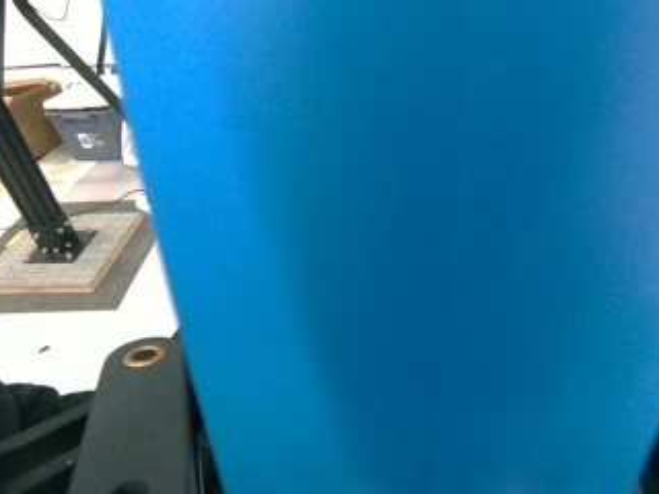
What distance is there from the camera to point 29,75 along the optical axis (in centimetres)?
283.8

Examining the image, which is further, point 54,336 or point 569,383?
point 54,336

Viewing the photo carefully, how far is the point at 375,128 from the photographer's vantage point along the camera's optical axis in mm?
42

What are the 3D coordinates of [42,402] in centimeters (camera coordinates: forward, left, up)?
(38.9, 24.4, -13.2)

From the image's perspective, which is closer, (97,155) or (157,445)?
(157,445)

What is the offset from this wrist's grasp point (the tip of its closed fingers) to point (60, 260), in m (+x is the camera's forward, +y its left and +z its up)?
(1.445, 0.926, -0.039)

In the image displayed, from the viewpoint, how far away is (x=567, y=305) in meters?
0.050

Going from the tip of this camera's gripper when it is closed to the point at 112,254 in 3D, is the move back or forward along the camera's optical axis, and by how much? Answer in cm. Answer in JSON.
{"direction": "forward", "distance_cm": 144.5}

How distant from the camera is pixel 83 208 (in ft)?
5.992

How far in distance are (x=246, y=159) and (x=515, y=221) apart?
28 mm

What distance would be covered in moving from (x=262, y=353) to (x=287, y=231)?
0.017 meters

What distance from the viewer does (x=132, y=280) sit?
4.723ft

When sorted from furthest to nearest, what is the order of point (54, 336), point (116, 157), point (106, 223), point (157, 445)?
point (116, 157) → point (106, 223) → point (54, 336) → point (157, 445)

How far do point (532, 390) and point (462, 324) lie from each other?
1.5 cm

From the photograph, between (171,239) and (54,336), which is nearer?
(171,239)

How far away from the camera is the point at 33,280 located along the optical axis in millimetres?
1473

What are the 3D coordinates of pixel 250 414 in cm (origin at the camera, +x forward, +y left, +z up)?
(6.1, 1.1, -2.3)

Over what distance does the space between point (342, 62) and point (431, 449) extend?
0.050 metres

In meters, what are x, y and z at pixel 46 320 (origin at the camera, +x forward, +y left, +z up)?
(1.327, 0.819, -0.212)

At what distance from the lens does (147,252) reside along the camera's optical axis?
1559mm

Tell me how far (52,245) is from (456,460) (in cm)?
177.0

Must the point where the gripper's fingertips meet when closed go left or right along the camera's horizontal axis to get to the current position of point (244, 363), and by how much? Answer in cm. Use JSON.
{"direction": "left", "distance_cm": 2.5}

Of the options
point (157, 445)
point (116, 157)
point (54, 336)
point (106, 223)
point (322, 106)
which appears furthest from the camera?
point (116, 157)

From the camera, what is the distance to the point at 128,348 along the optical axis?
88 millimetres

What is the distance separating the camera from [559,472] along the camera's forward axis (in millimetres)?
64

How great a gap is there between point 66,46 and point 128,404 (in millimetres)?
2059

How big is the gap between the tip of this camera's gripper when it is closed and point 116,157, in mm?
2338
